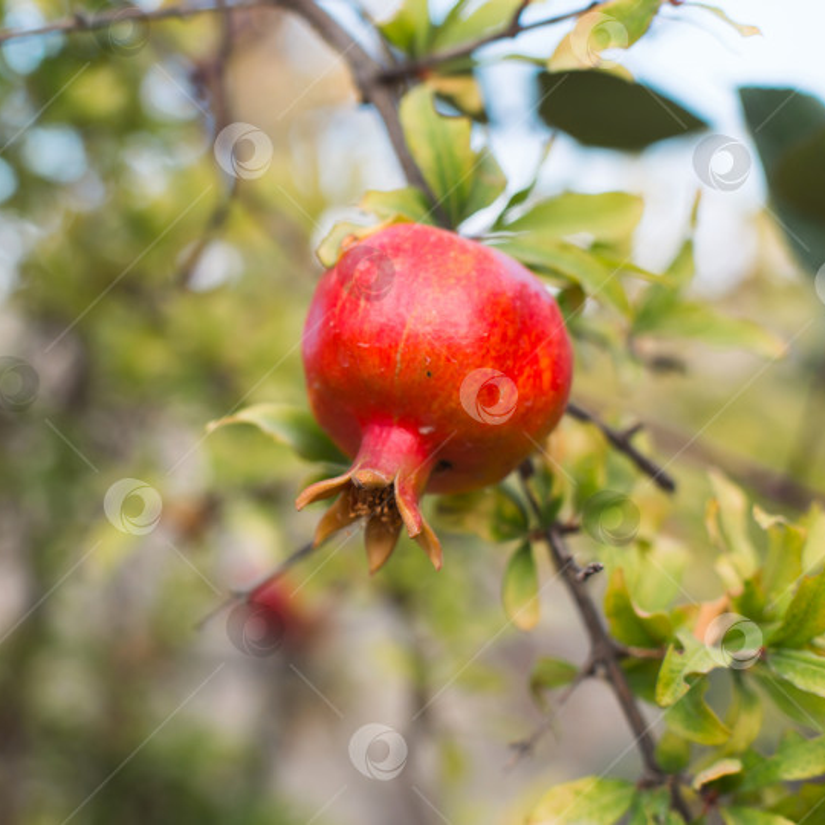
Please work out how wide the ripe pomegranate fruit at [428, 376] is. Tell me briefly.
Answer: Close to 6.7 cm.
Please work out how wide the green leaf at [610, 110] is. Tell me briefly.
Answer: Close to 2.4 cm.
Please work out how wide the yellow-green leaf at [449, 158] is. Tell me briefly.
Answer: Close to 1.6 cm.
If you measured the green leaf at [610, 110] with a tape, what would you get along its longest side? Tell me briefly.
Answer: 5.7 cm, roughly.
